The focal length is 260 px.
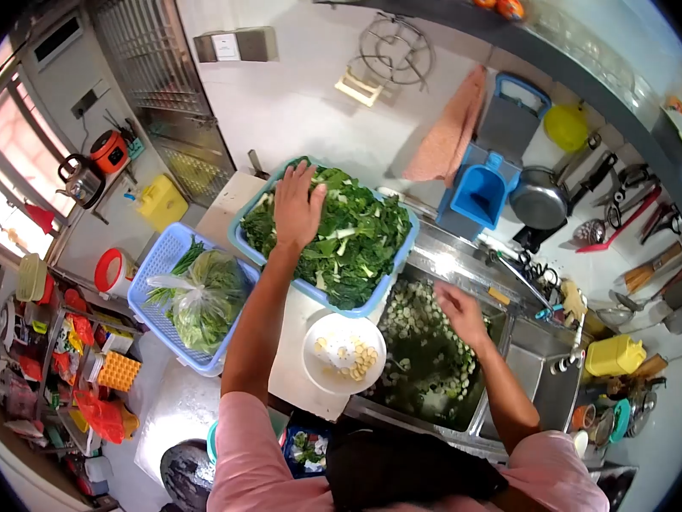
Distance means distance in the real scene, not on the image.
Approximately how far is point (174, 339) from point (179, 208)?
147.5 cm

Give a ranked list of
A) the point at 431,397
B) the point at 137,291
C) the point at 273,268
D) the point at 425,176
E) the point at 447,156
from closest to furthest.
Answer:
the point at 273,268, the point at 447,156, the point at 425,176, the point at 137,291, the point at 431,397

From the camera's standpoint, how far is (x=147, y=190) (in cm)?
153.8

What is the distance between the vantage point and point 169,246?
775mm

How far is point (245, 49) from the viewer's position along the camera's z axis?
453mm

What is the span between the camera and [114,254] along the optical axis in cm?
132.8

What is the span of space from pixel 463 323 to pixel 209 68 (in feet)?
3.084

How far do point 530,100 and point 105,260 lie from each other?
2.323 m

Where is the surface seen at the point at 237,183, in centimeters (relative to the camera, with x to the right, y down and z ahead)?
(-39.8, -27.8, 92.6)

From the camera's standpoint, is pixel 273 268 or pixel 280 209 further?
pixel 280 209

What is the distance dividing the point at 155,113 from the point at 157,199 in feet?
2.127

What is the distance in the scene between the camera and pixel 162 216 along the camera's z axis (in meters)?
1.601

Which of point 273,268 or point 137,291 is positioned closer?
point 273,268

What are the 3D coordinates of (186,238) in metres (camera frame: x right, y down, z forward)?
(-0.548, -0.062, 0.812)

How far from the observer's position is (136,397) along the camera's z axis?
1355 mm

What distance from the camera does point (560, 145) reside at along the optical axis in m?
0.340

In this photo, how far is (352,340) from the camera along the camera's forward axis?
2.391 feet

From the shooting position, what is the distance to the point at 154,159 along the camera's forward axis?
1490 millimetres

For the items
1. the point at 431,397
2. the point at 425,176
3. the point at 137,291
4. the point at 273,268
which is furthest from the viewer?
the point at 431,397

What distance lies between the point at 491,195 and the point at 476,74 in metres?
0.310

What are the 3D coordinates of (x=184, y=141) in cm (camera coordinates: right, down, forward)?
(-95.7, -70.4, 128.3)

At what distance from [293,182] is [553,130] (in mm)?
522

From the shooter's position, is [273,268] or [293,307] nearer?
[273,268]
